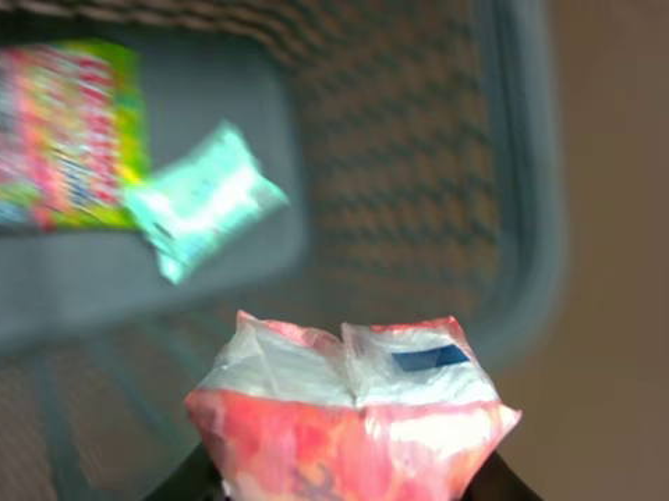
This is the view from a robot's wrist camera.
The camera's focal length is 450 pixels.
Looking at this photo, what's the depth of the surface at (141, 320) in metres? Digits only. 0.370
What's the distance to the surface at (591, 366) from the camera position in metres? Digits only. 0.550
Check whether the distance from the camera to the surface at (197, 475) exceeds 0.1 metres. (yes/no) no
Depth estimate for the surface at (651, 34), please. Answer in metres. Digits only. 0.431
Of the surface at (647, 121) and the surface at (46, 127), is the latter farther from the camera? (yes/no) no
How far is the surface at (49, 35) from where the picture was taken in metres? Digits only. 0.321
